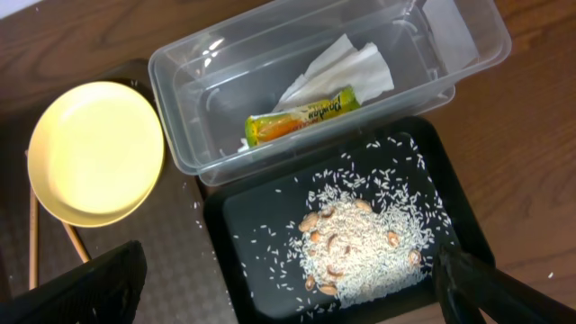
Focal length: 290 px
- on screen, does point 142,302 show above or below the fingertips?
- Below
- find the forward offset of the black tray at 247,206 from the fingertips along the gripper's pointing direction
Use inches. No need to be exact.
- 9 in
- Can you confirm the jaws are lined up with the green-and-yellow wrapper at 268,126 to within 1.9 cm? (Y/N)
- N
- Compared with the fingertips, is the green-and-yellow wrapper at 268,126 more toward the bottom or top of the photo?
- Top
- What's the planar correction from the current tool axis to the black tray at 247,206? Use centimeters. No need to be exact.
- Left: 5 cm, down: 13 cm
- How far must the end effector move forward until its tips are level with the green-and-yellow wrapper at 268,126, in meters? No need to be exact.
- 0.24 m
